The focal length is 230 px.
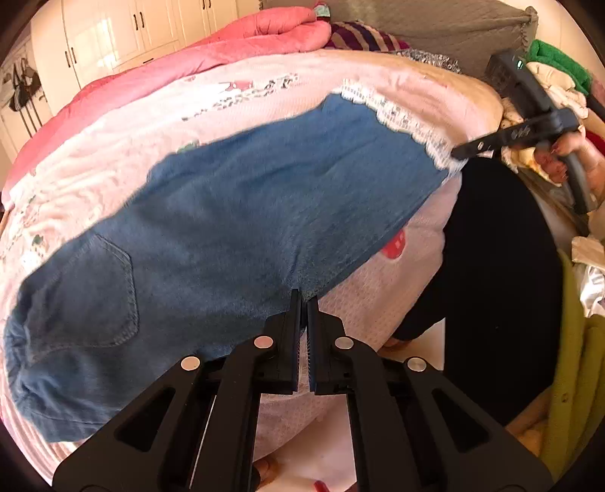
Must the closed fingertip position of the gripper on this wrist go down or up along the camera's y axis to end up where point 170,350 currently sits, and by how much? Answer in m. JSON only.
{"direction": "down", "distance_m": 0.029}

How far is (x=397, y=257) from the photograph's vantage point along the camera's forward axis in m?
0.179

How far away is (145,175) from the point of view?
0.781 feet

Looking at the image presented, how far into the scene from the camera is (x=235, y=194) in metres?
0.169

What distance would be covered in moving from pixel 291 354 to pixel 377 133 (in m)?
0.227

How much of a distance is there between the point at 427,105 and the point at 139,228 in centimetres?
44.5

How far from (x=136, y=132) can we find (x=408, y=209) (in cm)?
46.9

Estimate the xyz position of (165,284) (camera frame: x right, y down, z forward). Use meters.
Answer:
(-0.089, 0.028, 0.131)

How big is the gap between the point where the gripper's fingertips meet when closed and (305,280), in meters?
0.013

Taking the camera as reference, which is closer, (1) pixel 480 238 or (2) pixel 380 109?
(1) pixel 480 238

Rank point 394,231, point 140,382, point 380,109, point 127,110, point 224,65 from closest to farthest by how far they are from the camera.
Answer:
point 140,382
point 394,231
point 380,109
point 127,110
point 224,65

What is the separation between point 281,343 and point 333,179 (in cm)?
13.7

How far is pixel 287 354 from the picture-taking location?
75mm

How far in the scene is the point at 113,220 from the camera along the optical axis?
0.150 metres

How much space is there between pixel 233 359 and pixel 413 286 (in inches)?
6.69

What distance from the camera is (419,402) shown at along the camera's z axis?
0.048 meters

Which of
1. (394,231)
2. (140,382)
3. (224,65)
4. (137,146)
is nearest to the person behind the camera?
(140,382)

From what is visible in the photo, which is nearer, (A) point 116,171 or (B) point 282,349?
(B) point 282,349

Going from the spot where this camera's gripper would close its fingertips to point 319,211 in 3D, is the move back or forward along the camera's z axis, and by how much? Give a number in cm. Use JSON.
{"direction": "forward", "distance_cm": 3.0}

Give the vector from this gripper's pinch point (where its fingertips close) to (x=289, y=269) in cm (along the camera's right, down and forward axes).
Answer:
(-0.8, -1.9, 0.5)

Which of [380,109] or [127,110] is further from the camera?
[127,110]

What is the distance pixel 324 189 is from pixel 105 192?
0.291m

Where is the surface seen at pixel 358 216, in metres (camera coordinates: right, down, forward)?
(0.040, -0.018, 0.163)

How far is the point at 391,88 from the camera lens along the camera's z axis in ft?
1.219

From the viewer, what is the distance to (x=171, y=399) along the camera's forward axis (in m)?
0.052

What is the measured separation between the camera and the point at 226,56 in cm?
57.4

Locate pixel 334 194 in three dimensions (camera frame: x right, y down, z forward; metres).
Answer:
(0.024, -0.035, 0.171)
